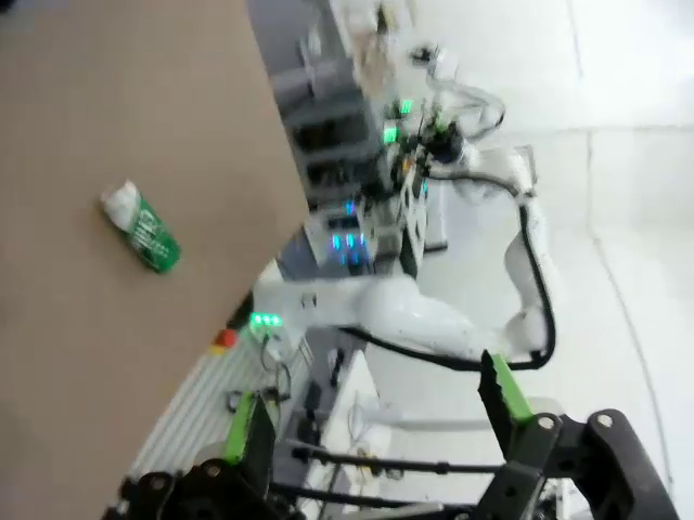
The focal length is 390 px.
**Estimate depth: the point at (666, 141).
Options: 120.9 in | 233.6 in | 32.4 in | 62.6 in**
120.9 in

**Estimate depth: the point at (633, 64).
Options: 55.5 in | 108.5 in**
108.5 in

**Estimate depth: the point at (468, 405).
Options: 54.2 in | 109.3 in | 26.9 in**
109.3 in

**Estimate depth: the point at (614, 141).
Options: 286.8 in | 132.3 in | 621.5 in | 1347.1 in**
132.3 in

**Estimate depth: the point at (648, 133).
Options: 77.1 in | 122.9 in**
122.9 in

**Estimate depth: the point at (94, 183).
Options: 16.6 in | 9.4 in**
16.6 in

